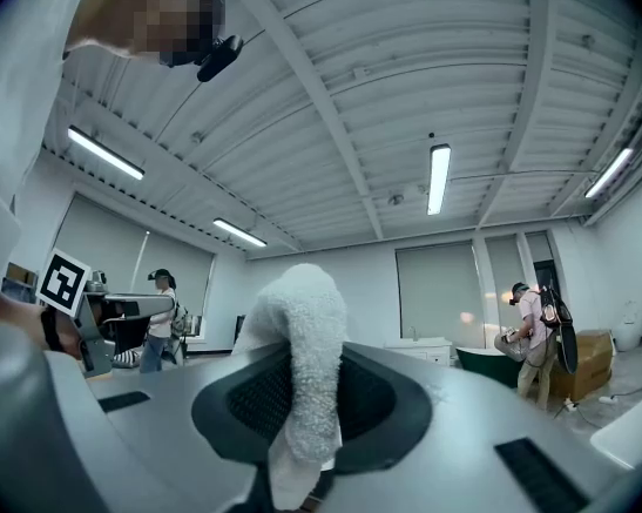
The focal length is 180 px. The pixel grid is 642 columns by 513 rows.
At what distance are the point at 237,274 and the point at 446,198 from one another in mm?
5176

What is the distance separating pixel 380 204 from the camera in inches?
107.30

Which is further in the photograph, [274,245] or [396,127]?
[274,245]

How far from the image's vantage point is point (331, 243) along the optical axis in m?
3.946

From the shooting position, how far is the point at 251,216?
9.726 ft

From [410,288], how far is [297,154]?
2.998m

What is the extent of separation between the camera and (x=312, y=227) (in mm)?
3540

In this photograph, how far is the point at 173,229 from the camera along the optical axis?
3242 mm

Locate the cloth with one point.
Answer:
(308,326)

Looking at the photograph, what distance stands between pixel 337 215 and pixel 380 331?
232.8cm

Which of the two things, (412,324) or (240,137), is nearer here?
(240,137)

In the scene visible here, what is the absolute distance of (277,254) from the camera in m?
4.599

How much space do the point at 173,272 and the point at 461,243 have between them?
6228 millimetres

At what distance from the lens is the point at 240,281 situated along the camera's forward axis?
4.827m

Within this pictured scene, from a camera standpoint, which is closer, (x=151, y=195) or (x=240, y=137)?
(x=240, y=137)

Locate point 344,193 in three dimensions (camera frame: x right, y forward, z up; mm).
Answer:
(349, 2511, 930)

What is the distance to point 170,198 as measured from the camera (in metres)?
2.565

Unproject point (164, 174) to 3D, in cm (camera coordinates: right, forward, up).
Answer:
(-232.4, 196.4, 122.2)
